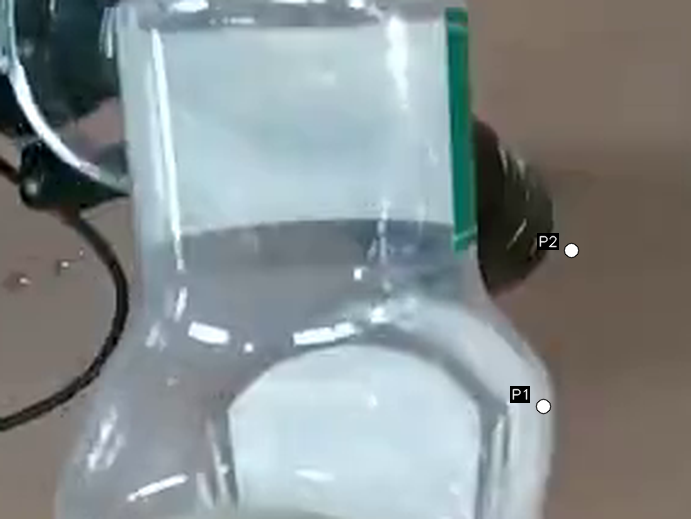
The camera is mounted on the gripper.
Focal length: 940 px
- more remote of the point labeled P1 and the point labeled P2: The point labeled P2
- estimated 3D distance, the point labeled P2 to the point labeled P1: 49.6 centimetres
